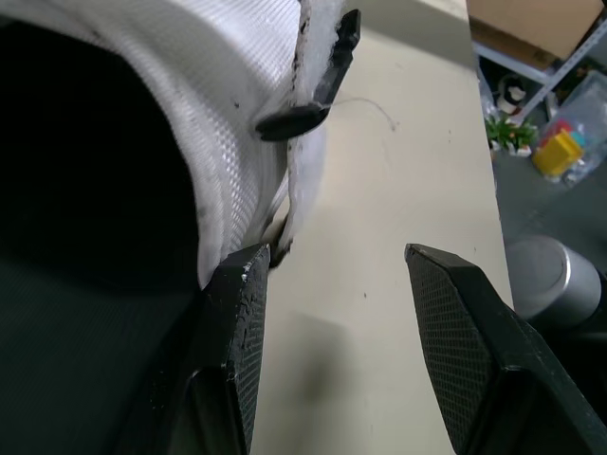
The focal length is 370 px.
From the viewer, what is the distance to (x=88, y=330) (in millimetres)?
91

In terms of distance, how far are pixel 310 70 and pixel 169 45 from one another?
2.6 cm

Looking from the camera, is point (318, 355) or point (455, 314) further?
point (318, 355)

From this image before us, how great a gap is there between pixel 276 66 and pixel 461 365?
0.260ft

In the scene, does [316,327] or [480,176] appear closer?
[316,327]

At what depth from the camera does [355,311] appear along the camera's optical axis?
5.28 inches

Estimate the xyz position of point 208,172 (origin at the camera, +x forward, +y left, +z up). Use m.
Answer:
(0.070, 0.018, 0.010)

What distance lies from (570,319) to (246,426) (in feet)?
1.089

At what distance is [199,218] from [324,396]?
2.93 inches

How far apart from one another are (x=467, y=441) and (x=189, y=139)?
0.074 metres

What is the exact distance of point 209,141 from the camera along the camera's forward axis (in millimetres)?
69

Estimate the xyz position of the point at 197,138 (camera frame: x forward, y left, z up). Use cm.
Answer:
(6.7, 1.9, 1.6)

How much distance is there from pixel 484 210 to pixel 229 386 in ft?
0.542

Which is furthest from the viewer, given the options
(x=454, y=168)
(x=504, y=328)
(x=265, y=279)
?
(x=454, y=168)

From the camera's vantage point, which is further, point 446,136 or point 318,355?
point 446,136

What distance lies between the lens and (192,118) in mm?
66

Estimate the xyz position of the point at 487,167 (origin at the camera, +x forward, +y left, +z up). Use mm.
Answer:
(205, -101, 34)

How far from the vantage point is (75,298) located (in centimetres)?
9.4

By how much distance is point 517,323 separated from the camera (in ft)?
0.211

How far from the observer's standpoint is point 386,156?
7.31 inches

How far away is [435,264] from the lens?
3.31 inches

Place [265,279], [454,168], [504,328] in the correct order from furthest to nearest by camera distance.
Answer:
[454,168], [265,279], [504,328]

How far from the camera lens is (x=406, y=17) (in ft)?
0.890
